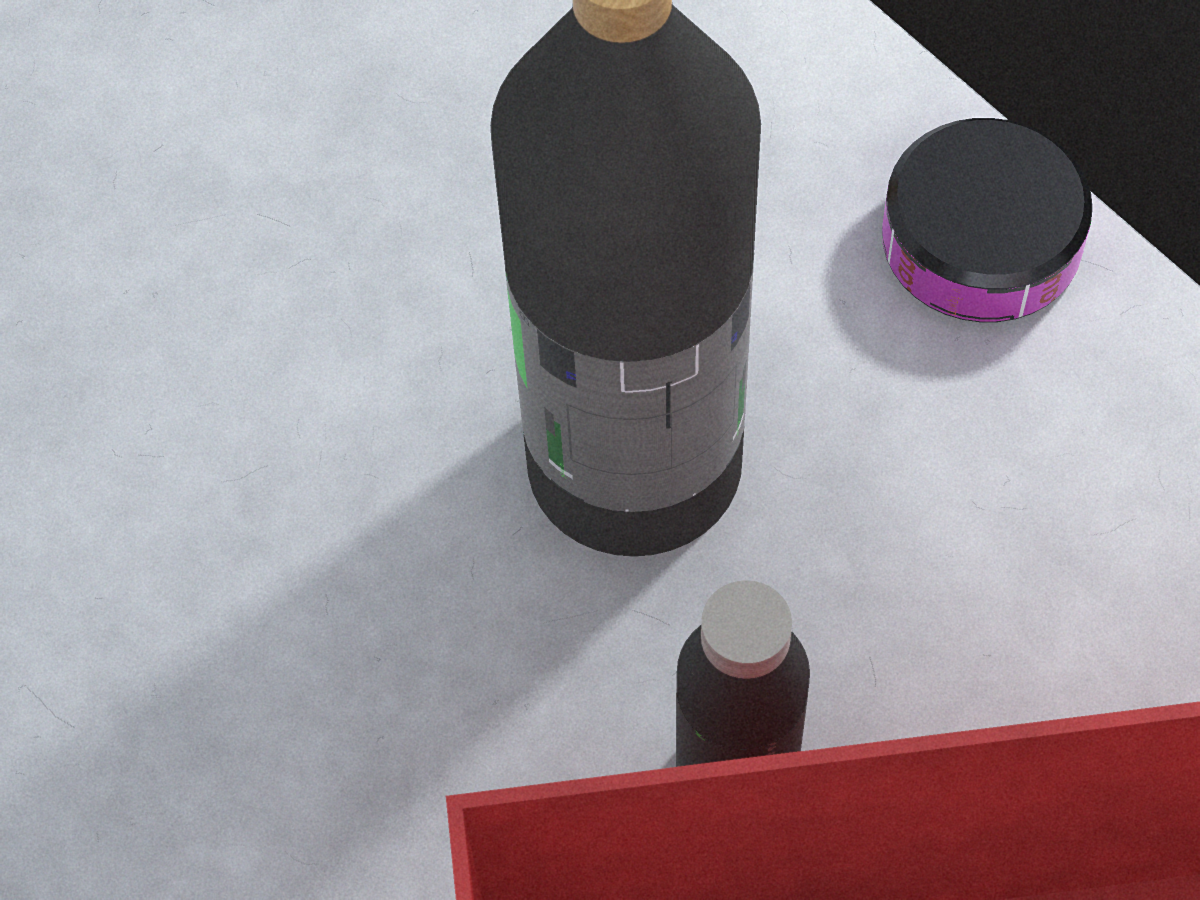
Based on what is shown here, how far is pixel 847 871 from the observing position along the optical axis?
856 mm

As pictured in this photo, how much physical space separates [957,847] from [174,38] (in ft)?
1.712

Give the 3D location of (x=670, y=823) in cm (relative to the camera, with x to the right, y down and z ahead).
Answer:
(2.3, 12.0, 79.0)

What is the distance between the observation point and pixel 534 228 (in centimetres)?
79.3

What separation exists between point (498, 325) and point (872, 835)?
1.010 ft

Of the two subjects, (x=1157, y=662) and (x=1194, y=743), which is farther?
(x=1157, y=662)

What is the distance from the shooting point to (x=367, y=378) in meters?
1.024

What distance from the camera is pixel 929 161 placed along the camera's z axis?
1.026m

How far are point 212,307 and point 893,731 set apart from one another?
1.112 ft

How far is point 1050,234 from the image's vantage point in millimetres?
1007

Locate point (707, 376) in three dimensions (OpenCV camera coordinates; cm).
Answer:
(3.8, -2.6, 87.3)

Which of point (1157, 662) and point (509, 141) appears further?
point (1157, 662)

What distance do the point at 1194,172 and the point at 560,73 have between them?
960mm

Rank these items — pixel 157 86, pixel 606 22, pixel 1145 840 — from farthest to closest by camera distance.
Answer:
pixel 157 86 > pixel 1145 840 > pixel 606 22

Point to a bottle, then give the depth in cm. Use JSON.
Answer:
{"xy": [741, 679], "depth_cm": 82.3}

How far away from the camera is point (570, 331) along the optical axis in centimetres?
83.7

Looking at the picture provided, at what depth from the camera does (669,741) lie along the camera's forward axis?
94.4 centimetres

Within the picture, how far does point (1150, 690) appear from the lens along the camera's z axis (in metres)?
0.949
